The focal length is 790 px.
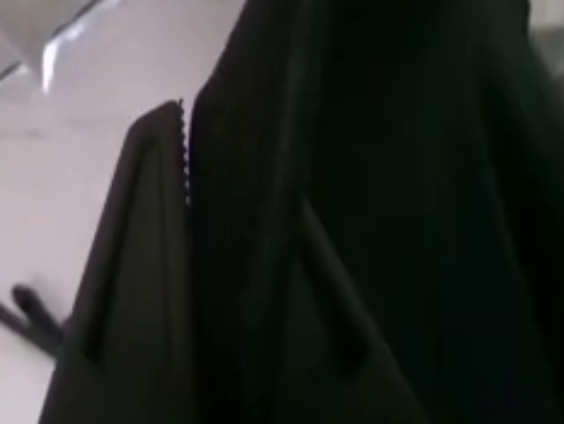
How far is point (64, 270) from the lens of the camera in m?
1.394

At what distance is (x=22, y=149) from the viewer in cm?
156.3

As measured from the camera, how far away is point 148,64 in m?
1.598

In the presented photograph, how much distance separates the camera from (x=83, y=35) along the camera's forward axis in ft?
5.503
